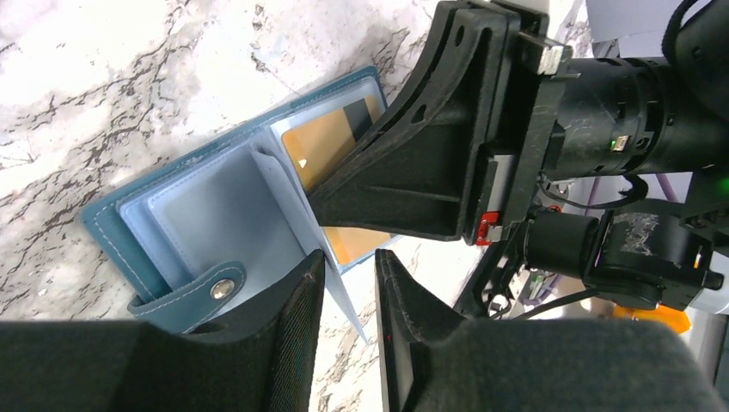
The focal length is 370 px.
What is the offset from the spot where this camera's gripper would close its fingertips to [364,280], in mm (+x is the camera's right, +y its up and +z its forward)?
(5, -27, 93)

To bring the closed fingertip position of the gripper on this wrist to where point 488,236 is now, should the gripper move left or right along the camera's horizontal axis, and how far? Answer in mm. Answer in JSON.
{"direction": "right", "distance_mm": 63}

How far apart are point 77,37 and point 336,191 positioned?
113mm

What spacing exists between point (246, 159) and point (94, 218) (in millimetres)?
64

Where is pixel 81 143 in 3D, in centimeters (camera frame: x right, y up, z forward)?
(-10.4, 2.4, 13.4)

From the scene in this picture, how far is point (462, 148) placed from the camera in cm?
16.4

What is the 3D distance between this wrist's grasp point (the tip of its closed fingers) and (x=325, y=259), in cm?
1.4

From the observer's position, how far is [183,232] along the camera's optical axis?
16.1 centimetres

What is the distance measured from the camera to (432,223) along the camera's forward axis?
7.39 inches

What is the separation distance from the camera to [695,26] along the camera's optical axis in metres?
0.141

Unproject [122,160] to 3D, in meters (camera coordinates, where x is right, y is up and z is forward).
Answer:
(-0.095, 0.019, 0.144)

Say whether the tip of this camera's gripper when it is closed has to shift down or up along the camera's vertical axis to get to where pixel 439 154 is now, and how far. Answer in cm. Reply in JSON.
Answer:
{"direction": "up", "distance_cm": 4.4}

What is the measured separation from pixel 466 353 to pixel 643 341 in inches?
0.61

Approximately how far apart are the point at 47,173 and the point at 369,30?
0.170 meters

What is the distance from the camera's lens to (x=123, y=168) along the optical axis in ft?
0.473

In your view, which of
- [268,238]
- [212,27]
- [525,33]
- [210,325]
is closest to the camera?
[210,325]

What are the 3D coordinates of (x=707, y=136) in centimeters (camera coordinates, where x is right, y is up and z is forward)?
(14.9, 3.3, 16.2)

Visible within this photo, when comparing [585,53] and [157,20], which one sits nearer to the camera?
[157,20]

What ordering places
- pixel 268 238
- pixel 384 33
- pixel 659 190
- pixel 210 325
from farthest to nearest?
pixel 659 190 → pixel 384 33 → pixel 268 238 → pixel 210 325

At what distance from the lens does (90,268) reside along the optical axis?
0.141 meters

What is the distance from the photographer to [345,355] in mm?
242

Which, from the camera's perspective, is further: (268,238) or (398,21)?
(398,21)

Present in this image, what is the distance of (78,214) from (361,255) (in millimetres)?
142

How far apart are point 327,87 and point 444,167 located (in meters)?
0.077

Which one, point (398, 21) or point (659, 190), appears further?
point (659, 190)

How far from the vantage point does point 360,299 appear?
244 millimetres

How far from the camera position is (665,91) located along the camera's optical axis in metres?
0.157
